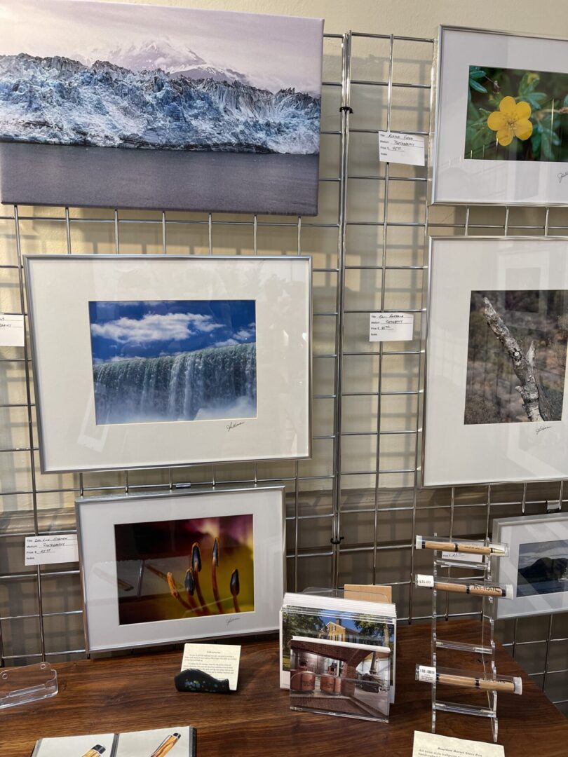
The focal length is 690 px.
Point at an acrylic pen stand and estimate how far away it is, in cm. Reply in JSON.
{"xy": [466, 647], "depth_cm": 102.9}
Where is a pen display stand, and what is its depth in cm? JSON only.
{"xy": [488, 613], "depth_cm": 104.2}
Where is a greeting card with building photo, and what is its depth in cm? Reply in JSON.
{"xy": [339, 678], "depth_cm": 99.2}
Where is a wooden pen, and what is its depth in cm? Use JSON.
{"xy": [469, 680], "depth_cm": 97.4}
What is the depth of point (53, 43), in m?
0.976
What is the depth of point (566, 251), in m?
1.178
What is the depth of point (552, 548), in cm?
126.8
